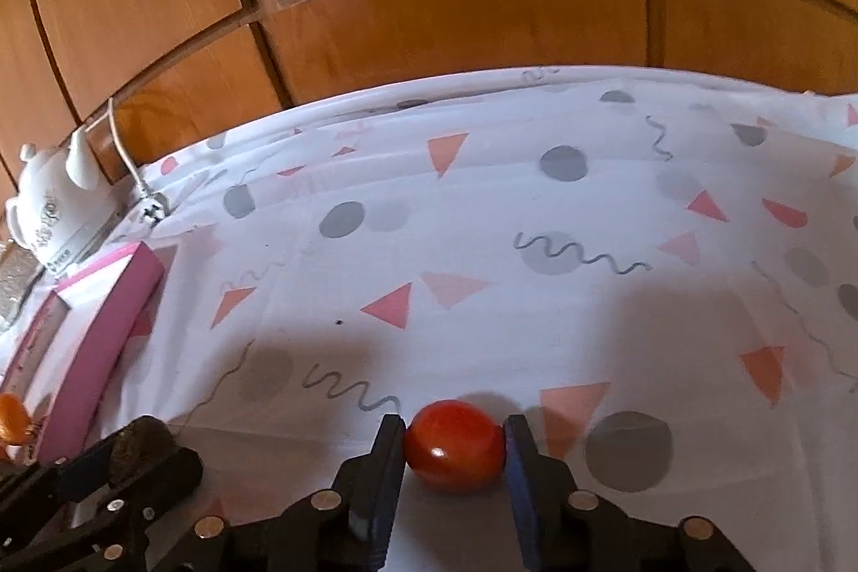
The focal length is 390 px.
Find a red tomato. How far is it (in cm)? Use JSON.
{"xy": [456, 445], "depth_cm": 10.8}
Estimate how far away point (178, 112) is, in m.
0.349
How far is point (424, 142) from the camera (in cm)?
22.4
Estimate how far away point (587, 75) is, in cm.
28.8
